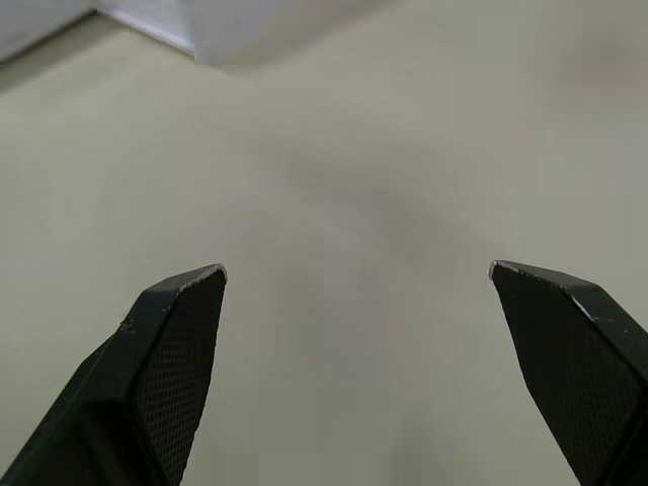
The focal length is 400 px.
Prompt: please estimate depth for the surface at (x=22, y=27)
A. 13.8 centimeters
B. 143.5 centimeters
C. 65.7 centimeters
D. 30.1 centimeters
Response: D.

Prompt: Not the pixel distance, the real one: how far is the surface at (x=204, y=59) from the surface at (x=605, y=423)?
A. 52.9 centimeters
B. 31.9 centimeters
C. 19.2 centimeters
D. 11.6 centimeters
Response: B.

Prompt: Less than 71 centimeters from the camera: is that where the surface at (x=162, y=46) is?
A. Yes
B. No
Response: A.

